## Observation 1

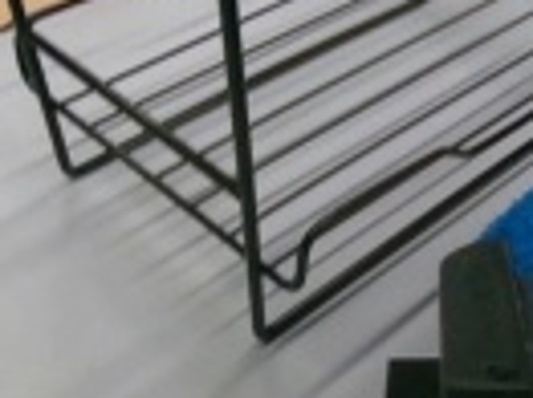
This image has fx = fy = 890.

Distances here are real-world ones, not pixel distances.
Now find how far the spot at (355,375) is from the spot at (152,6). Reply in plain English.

Measured in 3D, the distance from the spot at (152,6) to the spot at (355,375) is 0.23m.

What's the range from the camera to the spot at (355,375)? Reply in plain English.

Measured from the camera, the spot at (355,375) is 0.28m away.

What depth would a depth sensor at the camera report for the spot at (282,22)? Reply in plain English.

The picture puts the spot at (282,22) at a depth of 0.42m.

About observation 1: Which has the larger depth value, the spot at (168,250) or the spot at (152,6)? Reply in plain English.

Comparing how far the spot at (168,250) and the spot at (152,6) are from the camera, the farther is the spot at (152,6).

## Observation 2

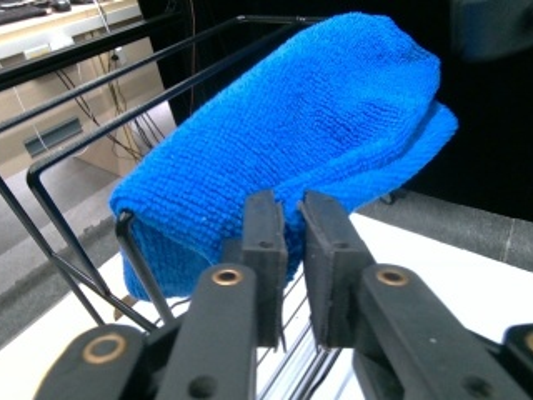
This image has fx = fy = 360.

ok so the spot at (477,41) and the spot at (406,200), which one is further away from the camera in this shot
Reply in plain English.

Measured from the camera, the farther of the spot at (477,41) and the spot at (406,200) is the spot at (406,200).

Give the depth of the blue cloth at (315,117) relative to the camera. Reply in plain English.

The estimated depth of the blue cloth at (315,117) from the camera is 0.14m.

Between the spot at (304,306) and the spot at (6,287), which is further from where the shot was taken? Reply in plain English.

Between the spot at (304,306) and the spot at (6,287), the one that lies farther from the camera is the spot at (6,287).

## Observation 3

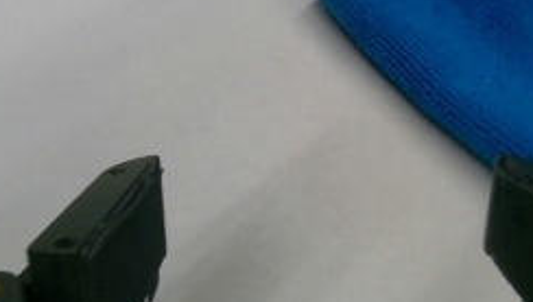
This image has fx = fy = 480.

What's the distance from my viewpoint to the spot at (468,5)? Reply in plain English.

The spot at (468,5) appears at a camera distance of 0.19m.

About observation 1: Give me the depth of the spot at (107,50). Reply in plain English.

From the lens, the spot at (107,50) is about 0.41m away.

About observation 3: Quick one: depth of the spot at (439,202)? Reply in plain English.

The picture puts the spot at (439,202) at a depth of 0.17m.

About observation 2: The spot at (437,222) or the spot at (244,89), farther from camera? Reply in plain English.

Ranking the spot at (437,222) and the spot at (244,89) by depth, the farther comes out as the spot at (437,222).

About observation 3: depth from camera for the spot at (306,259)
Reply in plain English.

The z-distance from the camera to the spot at (306,259) is 0.15m.

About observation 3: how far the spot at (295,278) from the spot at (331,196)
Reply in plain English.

The estimated distance from the spot at (331,196) to the spot at (295,278) is 0.03m.

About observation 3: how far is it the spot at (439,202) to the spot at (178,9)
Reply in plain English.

Straight-line distance, the spot at (439,202) to the spot at (178,9): 0.13m.

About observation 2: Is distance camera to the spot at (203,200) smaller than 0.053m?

no

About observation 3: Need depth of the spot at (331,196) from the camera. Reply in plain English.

The spot at (331,196) is at a depth of 0.16m.

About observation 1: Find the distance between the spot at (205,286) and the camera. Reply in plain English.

In camera coordinates, the spot at (205,286) has a depth of 0.30m.

